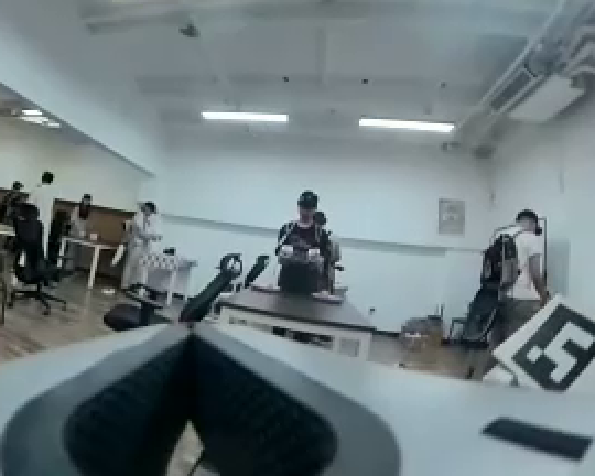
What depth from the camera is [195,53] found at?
3.56m

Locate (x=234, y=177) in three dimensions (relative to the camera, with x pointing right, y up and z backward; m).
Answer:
(-0.990, 0.972, -5.262)

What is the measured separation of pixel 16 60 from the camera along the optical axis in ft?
6.52

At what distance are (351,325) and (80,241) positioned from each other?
171.22 inches

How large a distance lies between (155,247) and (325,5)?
13.870ft

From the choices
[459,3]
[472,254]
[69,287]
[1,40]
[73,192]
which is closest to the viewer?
[1,40]

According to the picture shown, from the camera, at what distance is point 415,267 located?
206.98 inches

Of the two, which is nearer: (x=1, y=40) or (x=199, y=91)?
(x=1, y=40)

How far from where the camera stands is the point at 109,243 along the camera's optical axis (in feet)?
16.23

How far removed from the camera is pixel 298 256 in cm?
273.3

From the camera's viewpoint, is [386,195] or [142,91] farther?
[386,195]

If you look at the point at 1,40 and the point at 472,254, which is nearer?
the point at 1,40

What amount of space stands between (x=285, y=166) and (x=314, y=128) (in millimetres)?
745

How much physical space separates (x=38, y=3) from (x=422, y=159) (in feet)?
18.30

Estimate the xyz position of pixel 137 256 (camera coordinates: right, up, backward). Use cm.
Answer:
(-239.4, -36.3, -470.6)

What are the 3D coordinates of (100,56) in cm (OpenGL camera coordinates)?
(-236.2, 225.3, -317.0)

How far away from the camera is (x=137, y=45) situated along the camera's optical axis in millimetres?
3332

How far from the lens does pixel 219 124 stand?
518.3 centimetres

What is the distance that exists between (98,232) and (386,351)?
15.435 feet

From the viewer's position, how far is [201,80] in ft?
13.66

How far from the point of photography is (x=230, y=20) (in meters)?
2.79

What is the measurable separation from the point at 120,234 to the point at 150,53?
3.01 m

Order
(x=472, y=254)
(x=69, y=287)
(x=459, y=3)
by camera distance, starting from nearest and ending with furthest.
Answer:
(x=459, y=3), (x=69, y=287), (x=472, y=254)
